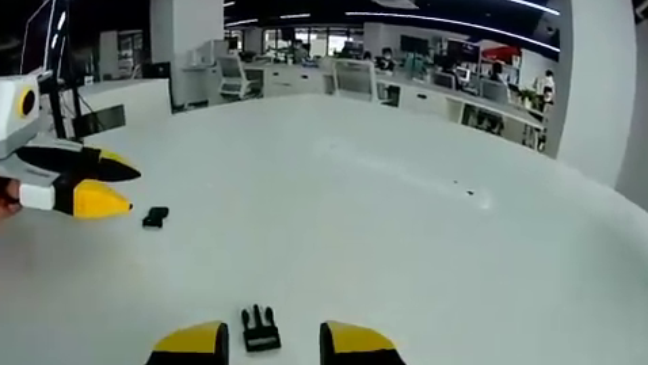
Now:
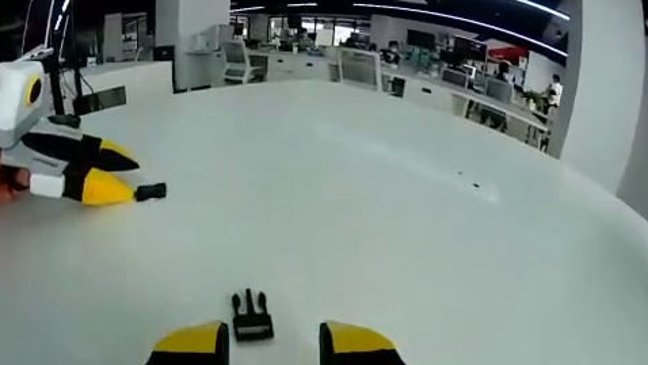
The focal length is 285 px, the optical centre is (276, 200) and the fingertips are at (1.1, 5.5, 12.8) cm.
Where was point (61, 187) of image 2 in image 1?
[51, 199]
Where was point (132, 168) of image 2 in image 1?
[132, 178]
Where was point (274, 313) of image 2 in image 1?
[280, 325]
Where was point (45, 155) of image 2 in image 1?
[39, 167]
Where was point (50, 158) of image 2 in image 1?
[44, 170]
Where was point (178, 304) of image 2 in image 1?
[181, 315]
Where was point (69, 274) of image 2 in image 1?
[75, 289]
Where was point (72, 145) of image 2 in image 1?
[70, 157]
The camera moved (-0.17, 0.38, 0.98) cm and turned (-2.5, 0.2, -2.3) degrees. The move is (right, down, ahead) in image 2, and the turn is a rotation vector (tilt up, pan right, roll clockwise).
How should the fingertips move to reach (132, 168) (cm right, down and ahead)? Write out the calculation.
In image 1: (132, 178)
Lens distortion: too large to triangulate
Depth ≈ 27.2 cm
Right of the camera ≈ -15.3 cm
Down from the camera ≈ -3.3 cm
Offset = (right, down, depth) − fingertips = (-15.3, -3.3, 27.2) − (1.1, 5.5, 12.8) = (-16.4, -8.8, 14.4) cm
Between the fingers? no
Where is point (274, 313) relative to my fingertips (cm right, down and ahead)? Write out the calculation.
In image 1: (280, 325)
Lens distortion: small
With the camera's turn undone = (280, 325) rotated by (2.5, -0.2, 2.3) degrees = (274, 310)
Disparity in y = 310 − 313 = -3 px, too small to triangulate
Depth ≈ 14.8 cm
Right of the camera ≈ -0.1 cm
Down from the camera ≈ 6.2 cm
Offset = (right, down, depth) − fingertips = (-0.1, 6.2, 14.8) − (1.1, 5.5, 12.8) = (-1.2, 0.7, 2.0) cm
Between the fingers? no
